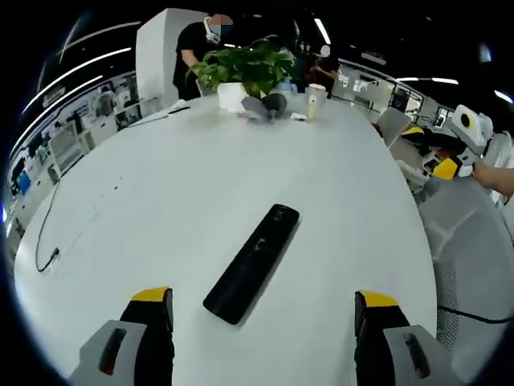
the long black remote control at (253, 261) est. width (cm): 4.0
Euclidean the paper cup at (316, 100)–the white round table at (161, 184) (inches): 21.0
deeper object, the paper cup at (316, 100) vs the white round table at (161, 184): paper cup
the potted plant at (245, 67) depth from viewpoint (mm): 395
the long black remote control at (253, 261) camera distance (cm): 16.3
